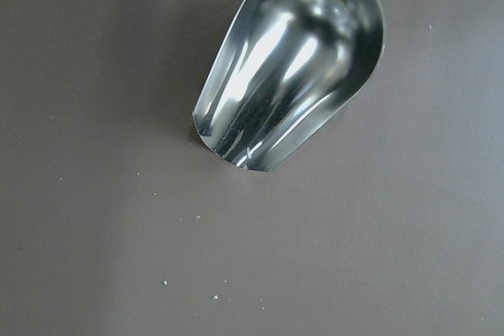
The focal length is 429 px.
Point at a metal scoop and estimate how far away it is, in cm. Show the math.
Position in the image: (287, 67)
Edge pixels: (231, 21), (362, 86)
Apparent size = √((362 - 231)² + (86 - 21)²) = 146 px
True size ≈ 9.7 cm
Depth = focal length · true size / apparent size = 429 · 9.7 / 146 = 28.5 cm
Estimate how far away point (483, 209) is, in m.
0.35
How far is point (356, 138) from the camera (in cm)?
33.1
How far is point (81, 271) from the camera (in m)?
0.31
